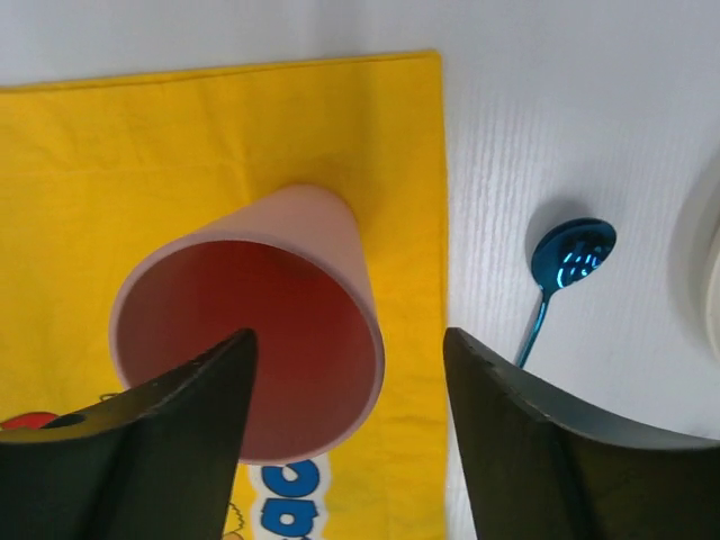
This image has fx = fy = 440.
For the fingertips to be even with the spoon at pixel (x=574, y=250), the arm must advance 7 cm.
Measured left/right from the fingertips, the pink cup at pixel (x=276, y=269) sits 4 cm left.
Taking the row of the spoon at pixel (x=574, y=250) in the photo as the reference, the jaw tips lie below it.
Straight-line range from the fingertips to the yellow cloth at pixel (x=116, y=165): 18 cm.
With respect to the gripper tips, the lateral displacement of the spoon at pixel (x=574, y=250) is 11 cm right.
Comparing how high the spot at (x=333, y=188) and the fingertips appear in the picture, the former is higher.
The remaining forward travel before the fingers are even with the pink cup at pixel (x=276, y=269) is 9 cm.
